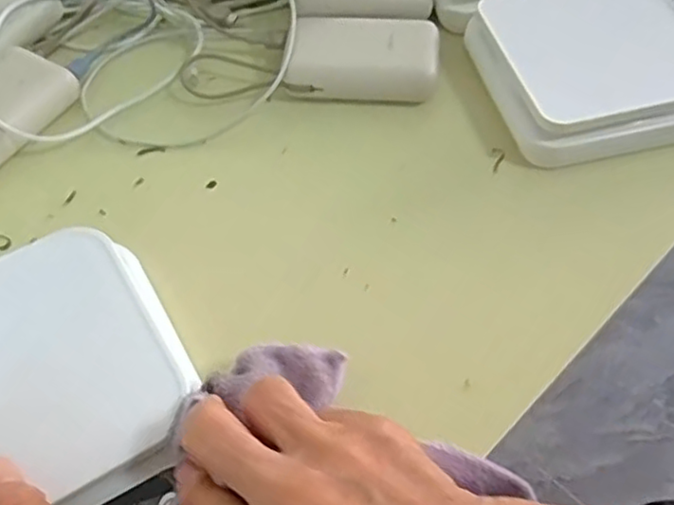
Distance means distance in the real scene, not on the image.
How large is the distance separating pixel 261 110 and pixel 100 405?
0.747ft

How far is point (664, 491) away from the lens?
38.50 inches

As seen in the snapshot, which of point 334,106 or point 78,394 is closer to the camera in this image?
point 78,394

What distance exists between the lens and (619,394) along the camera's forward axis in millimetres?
1082

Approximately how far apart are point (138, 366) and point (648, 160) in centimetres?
32.7

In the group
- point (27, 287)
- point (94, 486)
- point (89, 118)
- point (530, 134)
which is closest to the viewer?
point (94, 486)

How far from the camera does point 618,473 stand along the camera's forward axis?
100.1cm

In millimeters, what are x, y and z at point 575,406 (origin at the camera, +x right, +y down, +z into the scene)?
(387, 250, 1064)

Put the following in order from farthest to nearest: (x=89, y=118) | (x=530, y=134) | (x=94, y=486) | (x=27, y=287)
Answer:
(x=89, y=118), (x=530, y=134), (x=27, y=287), (x=94, y=486)

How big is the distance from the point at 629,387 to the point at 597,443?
0.12 metres

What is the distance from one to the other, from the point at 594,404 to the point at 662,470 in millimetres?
134

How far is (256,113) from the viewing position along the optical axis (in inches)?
17.37

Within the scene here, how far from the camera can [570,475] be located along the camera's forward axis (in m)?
1.01

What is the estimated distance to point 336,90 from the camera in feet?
1.43

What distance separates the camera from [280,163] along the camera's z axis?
420mm

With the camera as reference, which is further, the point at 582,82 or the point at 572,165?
the point at 582,82

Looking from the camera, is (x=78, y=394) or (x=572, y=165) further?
(x=572, y=165)

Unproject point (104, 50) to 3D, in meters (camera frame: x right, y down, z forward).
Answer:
(-0.168, -0.145, 0.481)

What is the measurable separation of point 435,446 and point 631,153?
243 millimetres

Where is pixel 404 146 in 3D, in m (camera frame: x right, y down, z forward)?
(0.043, -0.068, 0.427)

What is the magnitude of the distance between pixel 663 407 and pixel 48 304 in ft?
3.38

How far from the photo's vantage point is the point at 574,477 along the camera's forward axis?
3.314ft

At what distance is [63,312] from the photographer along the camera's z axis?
320 millimetres
